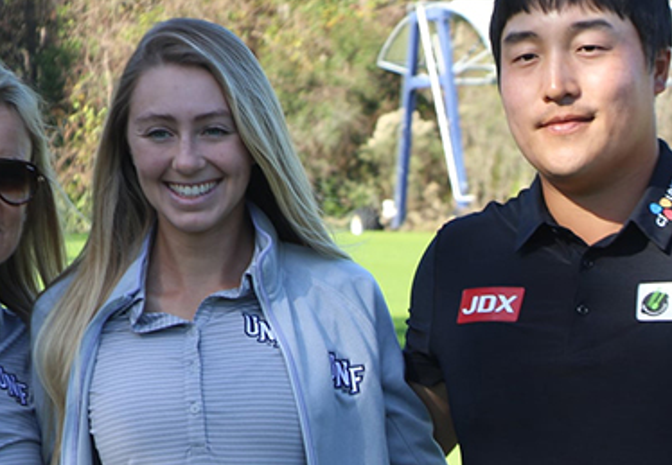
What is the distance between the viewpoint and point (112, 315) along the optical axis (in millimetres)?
2993

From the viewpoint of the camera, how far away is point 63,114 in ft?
129

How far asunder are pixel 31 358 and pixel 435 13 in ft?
82.8

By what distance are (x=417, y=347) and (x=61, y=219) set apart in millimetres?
973

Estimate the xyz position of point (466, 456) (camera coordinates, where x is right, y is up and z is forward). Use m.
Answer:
(0.22, -0.37, 2.61)

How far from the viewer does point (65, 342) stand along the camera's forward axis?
2.96 m

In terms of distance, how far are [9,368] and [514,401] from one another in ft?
3.44

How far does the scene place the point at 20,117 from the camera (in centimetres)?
318

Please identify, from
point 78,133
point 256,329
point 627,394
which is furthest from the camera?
point 78,133

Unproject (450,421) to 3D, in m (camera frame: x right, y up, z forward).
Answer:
(0.21, -0.36, 2.97)

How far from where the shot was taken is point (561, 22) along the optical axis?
2519mm

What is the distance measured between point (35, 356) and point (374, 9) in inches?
1631

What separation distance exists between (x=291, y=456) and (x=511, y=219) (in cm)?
59

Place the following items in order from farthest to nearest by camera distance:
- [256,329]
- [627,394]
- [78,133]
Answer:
[78,133], [256,329], [627,394]

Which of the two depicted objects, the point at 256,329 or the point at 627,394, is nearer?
the point at 627,394

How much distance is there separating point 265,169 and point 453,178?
24533 millimetres

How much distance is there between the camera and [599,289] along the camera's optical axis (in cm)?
247

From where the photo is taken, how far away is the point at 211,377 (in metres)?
2.88

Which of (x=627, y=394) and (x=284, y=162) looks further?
(x=284, y=162)

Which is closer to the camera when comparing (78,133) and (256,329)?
(256,329)

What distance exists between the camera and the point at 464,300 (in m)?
2.62

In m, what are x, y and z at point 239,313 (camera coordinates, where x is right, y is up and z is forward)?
(-0.18, -0.15, 2.97)

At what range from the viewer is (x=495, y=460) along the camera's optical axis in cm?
251
